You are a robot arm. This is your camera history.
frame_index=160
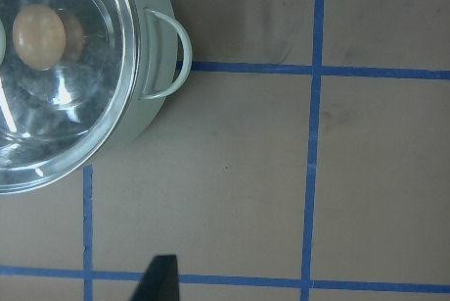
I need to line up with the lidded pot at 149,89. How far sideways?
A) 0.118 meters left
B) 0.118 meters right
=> A) 0.118 meters left
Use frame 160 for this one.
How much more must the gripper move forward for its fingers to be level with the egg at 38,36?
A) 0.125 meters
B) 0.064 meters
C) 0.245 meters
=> C) 0.245 meters
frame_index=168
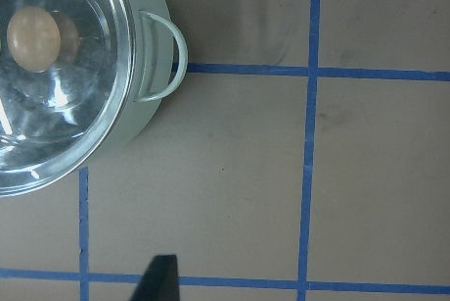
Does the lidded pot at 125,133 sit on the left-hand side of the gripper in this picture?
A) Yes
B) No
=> A) Yes
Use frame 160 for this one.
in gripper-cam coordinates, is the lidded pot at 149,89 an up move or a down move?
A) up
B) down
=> A) up
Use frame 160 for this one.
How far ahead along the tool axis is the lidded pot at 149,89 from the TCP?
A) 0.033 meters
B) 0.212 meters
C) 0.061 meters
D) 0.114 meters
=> B) 0.212 meters
